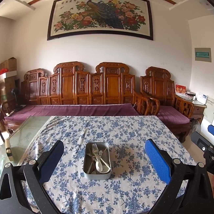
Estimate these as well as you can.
The point at (89, 85) lies at a distance from the blue-flowered tablecloth at (121, 128) of about 97.0 cm.
The camera's distance to the blue-flowered tablecloth at (121, 128) comes out to 75.7 cm.
The segment joining the metal fork at (95, 150) and the rectangular metal tin at (87, 166) has a length of 10.3 cm.
From the viewpoint of this photo, the metal fork at (95, 150) is 50.6 cm away.
